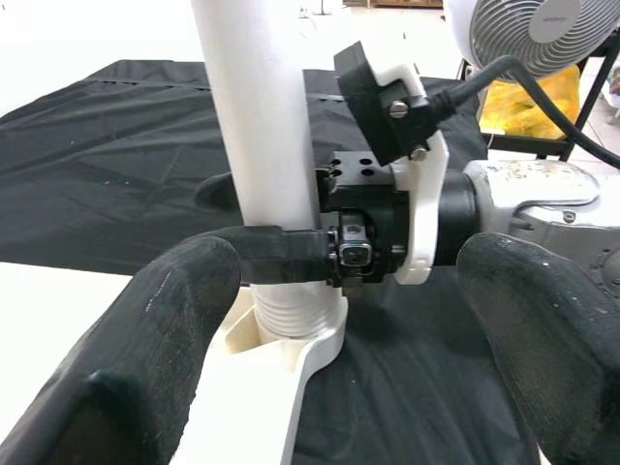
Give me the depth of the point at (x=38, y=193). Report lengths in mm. Around 419 millimetres.
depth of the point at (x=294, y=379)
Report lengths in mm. Its depth is about 221 millimetres.
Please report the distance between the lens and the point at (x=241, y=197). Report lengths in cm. Roughly 18 centimetres.
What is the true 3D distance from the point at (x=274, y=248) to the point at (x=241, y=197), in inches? I'd say 1 inch.
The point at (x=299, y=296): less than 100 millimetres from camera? No
